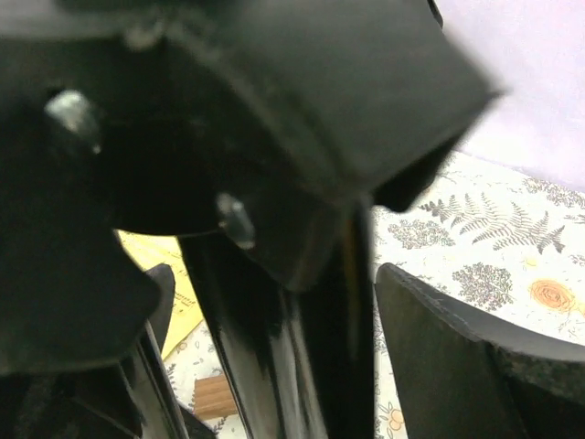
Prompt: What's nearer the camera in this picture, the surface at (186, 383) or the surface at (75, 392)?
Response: the surface at (75, 392)

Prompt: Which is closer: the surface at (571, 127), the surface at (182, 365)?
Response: the surface at (182, 365)

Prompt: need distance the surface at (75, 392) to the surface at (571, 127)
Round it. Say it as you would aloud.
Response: fifty-six centimetres

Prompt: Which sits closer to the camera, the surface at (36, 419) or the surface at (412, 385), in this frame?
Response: the surface at (36, 419)

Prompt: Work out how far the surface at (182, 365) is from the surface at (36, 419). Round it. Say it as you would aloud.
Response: thirty-two centimetres

